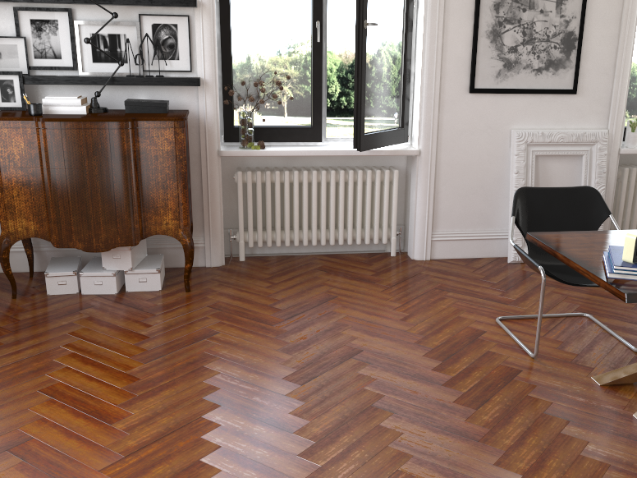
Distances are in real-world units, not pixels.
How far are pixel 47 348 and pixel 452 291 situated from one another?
2.71 m

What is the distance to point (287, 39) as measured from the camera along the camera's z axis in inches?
224

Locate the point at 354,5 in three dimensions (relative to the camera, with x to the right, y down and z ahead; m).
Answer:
(0.42, -2.71, 8.64)

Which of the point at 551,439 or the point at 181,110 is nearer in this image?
the point at 551,439

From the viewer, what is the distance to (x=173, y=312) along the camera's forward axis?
15.6 ft

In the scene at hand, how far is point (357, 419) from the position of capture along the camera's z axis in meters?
3.38

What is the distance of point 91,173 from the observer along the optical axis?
4.79 meters

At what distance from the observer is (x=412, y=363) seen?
3989 mm

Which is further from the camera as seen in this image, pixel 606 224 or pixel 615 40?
pixel 606 224

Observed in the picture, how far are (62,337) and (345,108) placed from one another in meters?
5.39

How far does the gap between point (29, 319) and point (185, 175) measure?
1344mm

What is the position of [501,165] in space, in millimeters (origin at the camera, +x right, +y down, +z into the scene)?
(1483, -593, 5860)

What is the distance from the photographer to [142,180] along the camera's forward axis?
4.89m

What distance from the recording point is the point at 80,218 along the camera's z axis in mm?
4845

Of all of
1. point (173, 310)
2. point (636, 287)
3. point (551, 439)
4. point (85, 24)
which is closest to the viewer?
point (636, 287)

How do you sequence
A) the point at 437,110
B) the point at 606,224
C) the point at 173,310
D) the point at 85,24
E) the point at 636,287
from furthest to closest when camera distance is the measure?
the point at 606,224 > the point at 437,110 > the point at 85,24 > the point at 173,310 > the point at 636,287

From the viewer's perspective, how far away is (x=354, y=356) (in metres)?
4.09

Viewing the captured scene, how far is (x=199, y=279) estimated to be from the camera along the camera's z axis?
5425 mm

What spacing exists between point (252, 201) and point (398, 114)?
4.42ft

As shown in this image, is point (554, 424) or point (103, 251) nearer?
point (554, 424)

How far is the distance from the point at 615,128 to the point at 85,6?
4.12 m

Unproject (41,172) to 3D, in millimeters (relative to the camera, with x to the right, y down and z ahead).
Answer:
(-1775, -425, 4797)

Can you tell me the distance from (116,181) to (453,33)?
8.88 ft
